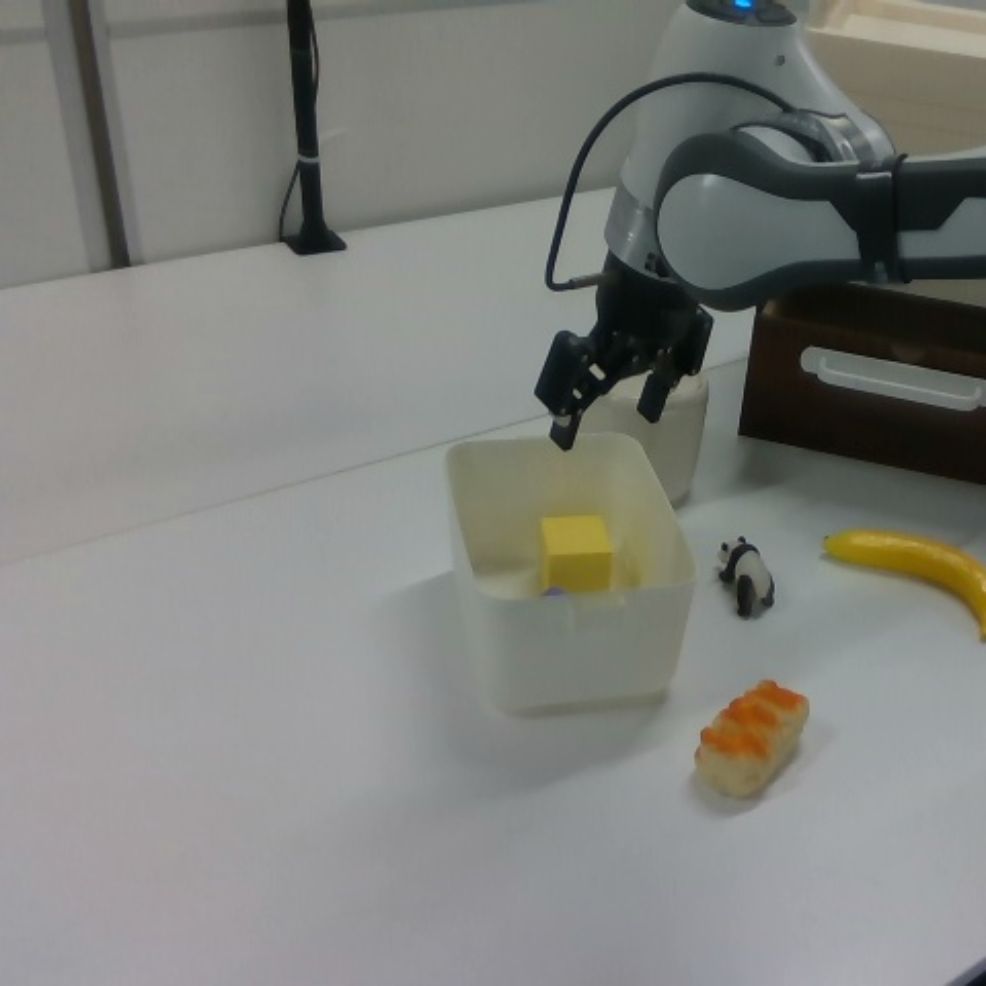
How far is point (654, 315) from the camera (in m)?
0.877
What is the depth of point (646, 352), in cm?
93.7
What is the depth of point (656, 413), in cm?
100.9
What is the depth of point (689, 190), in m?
0.696
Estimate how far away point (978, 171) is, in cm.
62.6
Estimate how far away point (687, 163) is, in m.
0.703
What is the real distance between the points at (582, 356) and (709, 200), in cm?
22.1
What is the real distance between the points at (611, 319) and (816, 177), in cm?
25.8
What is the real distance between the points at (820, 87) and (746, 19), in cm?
6.0
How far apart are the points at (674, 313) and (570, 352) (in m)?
0.079
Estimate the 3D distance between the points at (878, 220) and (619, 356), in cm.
30.3
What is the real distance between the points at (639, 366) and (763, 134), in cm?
26.6
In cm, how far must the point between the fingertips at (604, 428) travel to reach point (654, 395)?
4.9
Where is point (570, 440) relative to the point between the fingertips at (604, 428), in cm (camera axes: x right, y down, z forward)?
-2.5, 1.1, -4.1
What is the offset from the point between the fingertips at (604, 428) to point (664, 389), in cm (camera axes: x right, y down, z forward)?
4.7, -3.1, 0.0
